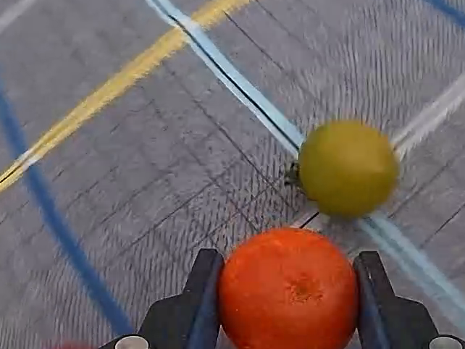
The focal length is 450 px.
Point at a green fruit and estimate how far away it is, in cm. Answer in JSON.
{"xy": [350, 167], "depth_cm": 14.8}
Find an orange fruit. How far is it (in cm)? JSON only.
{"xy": [285, 284], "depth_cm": 10.2}
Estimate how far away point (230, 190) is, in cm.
18.1
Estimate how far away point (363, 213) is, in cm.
15.6
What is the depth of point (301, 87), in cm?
19.6
